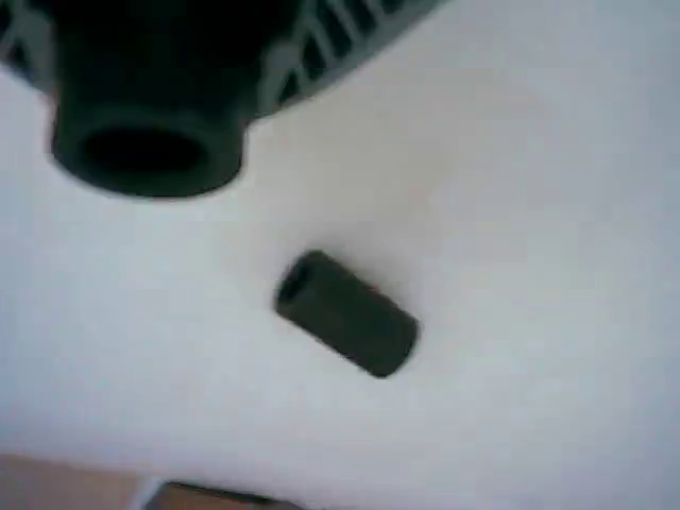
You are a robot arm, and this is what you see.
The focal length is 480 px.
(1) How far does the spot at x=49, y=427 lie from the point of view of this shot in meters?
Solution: About 0.230 meters.
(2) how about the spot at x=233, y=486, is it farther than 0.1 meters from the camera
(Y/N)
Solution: Y.
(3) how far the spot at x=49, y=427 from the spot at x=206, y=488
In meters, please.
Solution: Approximately 0.083 meters.
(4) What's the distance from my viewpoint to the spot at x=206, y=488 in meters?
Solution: Maybe 0.214 meters.
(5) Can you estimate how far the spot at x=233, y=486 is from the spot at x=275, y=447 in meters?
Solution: It's about 0.023 meters.
